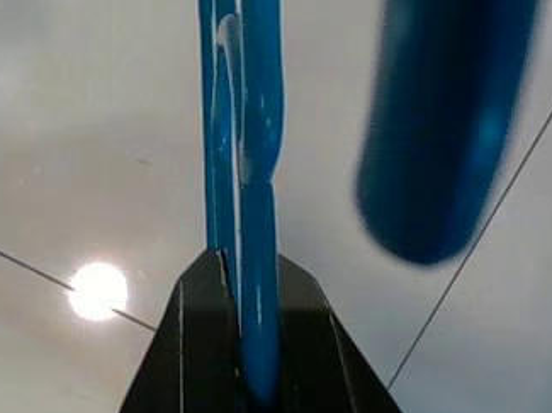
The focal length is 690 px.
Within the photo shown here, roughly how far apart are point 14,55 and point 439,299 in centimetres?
50.4

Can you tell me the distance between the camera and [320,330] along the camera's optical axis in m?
0.08

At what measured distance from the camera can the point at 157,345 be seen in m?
0.08

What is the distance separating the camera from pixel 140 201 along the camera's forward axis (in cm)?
63.5

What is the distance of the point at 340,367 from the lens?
7.6 centimetres

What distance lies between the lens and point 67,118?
1.982 feet

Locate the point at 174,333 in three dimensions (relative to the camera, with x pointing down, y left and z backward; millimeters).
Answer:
(15, 12, -80)

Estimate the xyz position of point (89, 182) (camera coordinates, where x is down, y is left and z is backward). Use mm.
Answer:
(-22, 173, -621)

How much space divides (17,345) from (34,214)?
0.13 m

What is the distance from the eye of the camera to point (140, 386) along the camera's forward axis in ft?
0.25

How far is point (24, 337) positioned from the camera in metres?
0.63

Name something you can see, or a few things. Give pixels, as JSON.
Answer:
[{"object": "blue hanger", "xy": [257, 36]}]

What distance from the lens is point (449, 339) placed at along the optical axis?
800mm

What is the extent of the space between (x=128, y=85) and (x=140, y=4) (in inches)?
2.89
